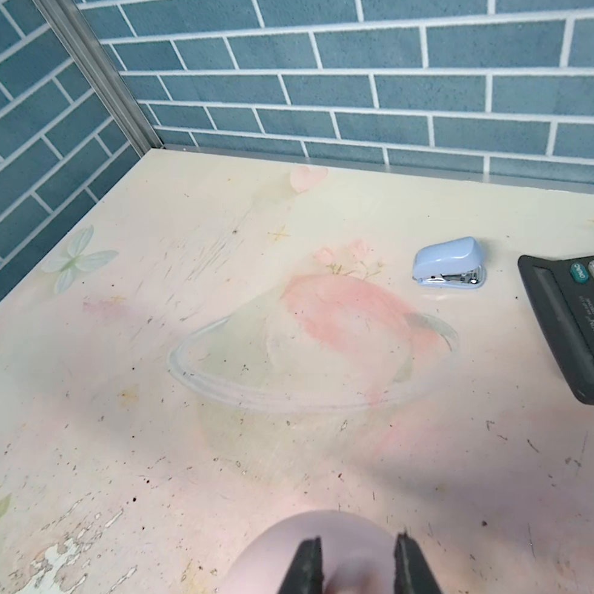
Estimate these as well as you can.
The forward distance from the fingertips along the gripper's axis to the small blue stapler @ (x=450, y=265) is 28 cm.
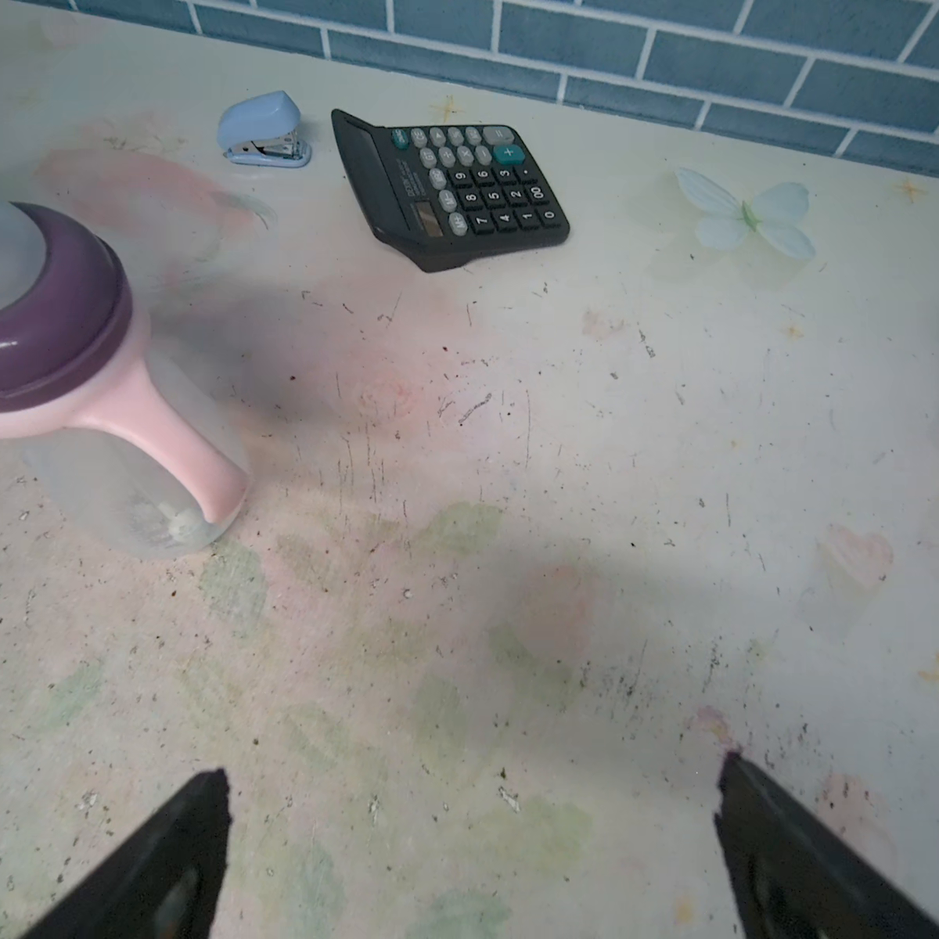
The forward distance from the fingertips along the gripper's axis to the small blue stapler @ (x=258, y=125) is 38 cm.
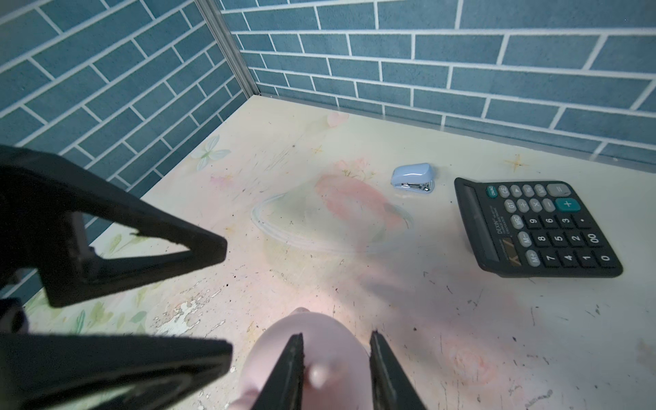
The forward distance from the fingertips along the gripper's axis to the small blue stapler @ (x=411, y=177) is 26 cm.
